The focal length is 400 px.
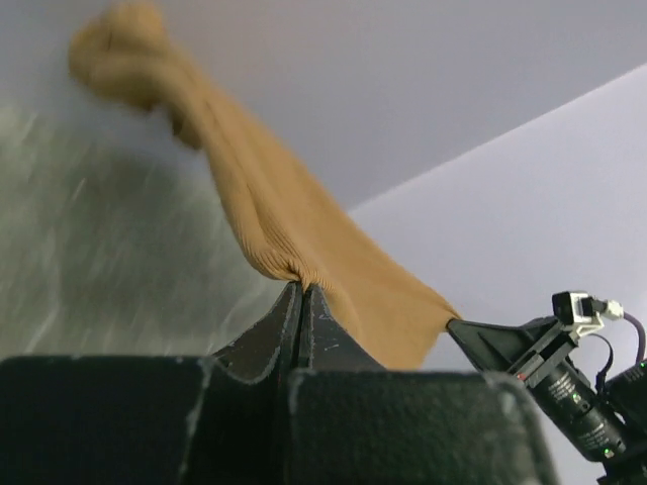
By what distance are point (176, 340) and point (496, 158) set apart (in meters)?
0.747

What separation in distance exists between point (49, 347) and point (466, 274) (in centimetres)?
75.4

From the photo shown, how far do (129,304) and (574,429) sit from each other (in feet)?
1.765

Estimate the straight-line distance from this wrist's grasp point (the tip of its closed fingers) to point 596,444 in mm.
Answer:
428

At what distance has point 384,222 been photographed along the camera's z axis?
0.982 metres

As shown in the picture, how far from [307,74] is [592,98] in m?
0.618

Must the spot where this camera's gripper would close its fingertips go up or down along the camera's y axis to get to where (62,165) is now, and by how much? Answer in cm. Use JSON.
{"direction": "up", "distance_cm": 12.1}

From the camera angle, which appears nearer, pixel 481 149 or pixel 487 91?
pixel 487 91

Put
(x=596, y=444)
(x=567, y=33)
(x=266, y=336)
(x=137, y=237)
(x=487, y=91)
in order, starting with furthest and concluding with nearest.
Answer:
(x=487, y=91) → (x=567, y=33) → (x=137, y=237) → (x=596, y=444) → (x=266, y=336)

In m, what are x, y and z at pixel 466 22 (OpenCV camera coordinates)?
(0.205, -0.316, 0.557)

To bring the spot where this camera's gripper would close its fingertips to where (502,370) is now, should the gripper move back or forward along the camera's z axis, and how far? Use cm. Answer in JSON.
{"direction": "forward", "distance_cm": 29.6}

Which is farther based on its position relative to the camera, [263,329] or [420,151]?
[420,151]

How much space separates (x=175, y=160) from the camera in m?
0.664

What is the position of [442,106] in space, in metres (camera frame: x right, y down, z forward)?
(0.220, -0.254, 0.722)

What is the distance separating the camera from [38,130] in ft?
1.631

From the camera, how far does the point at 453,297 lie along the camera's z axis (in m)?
0.868

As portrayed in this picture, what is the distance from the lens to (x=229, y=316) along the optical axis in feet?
2.180

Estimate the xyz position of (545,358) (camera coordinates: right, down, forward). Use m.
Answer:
(0.244, 0.124, 0.428)

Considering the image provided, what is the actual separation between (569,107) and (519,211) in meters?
0.238

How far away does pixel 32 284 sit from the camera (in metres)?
0.422

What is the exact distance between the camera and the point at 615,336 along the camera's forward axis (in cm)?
69.6

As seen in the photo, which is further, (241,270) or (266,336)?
(241,270)

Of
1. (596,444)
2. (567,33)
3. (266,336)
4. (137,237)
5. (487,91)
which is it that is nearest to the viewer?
(266,336)

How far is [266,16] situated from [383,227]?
0.602m

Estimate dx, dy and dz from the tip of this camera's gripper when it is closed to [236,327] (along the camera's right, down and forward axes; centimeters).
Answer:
(-13.9, 12.2, 51.7)

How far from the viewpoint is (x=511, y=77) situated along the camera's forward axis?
0.693 m

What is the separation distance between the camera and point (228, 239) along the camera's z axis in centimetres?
74.3
